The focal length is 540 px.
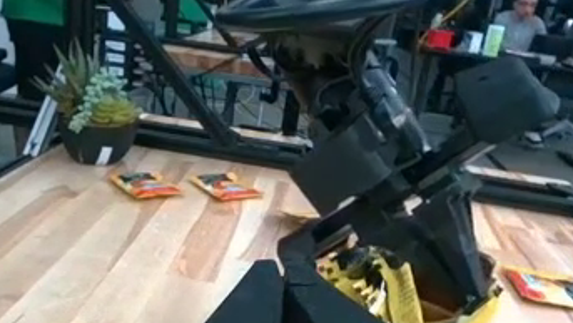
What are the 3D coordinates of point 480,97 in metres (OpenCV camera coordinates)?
(0.103, -0.033, 0.304)

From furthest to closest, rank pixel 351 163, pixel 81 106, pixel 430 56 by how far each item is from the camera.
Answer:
pixel 430 56, pixel 81 106, pixel 351 163

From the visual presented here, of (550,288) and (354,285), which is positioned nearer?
(354,285)

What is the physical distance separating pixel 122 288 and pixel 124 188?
8.00 inches

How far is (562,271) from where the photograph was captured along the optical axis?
58.4cm

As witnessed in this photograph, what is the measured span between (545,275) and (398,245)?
1.024 ft

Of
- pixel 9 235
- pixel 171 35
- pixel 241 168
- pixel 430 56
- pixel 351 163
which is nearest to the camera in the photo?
pixel 351 163

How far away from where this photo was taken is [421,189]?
1.080 feet

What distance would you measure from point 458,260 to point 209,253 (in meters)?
0.24

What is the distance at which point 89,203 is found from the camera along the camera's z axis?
55.9cm

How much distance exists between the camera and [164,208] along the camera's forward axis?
0.58 meters

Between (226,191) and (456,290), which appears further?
(226,191)

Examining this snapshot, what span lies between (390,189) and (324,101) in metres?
0.07

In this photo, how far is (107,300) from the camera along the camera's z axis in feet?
1.31

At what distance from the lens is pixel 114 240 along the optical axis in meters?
0.49

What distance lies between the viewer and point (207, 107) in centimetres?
75.4

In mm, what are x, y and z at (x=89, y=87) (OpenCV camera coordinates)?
(-240, -89, 650)

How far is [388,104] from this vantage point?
33.4 centimetres

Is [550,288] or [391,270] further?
[550,288]

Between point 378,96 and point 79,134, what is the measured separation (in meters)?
0.43

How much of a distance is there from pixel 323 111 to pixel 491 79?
0.316ft

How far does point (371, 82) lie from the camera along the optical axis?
34.2cm

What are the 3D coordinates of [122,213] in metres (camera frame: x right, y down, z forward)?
(-0.170, 0.053, 0.550)
